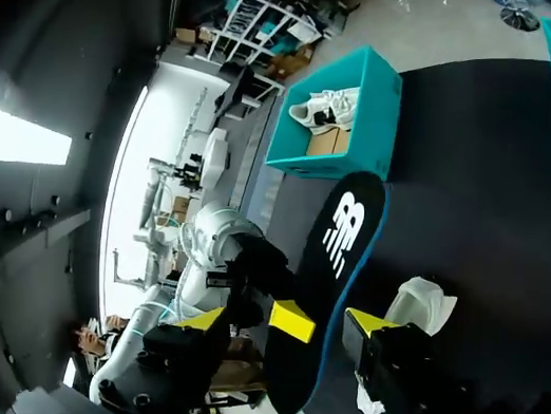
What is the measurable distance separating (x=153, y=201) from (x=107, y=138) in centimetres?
357.4

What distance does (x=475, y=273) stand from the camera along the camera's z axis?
23.1 cm

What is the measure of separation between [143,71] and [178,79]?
88.3 centimetres

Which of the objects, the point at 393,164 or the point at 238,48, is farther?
the point at 238,48

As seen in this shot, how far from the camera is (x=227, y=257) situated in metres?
0.291

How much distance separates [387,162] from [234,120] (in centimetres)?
447.2

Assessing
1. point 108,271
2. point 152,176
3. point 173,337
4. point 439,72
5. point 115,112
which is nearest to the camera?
point 173,337

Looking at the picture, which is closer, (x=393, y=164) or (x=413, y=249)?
(x=413, y=249)

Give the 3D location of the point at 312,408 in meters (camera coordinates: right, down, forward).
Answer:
(0.093, 0.536, 0.406)

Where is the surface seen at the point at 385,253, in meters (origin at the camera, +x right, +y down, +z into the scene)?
(0.223, 0.092, 0.402)

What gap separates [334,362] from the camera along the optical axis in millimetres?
418

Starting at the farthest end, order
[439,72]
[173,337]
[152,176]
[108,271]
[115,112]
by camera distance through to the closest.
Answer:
1. [108,271]
2. [115,112]
3. [152,176]
4. [439,72]
5. [173,337]

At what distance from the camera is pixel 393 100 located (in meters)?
0.426

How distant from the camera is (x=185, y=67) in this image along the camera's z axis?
382.3cm

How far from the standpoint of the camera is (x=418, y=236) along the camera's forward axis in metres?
0.347

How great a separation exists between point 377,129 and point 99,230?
16.995ft

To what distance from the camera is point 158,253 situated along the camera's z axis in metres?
1.530

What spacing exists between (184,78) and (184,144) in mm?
1824

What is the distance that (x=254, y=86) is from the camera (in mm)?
3705

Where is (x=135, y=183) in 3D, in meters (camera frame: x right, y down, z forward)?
(-2.927, -0.564, 3.975)

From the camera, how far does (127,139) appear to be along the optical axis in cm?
369.2

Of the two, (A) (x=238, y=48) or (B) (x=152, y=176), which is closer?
(B) (x=152, y=176)

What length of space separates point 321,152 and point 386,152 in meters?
0.270
